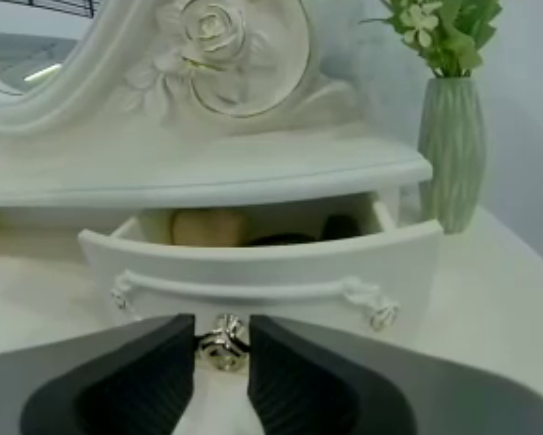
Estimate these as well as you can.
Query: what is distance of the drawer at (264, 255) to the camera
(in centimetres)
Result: 11.4 cm
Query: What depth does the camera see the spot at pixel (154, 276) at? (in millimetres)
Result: 123 mm
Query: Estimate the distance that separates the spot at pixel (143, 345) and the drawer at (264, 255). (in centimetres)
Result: 5.6 cm
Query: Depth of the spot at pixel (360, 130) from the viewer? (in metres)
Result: 0.222 m
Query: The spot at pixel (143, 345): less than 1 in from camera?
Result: no
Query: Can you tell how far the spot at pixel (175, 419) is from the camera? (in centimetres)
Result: 9.0 cm
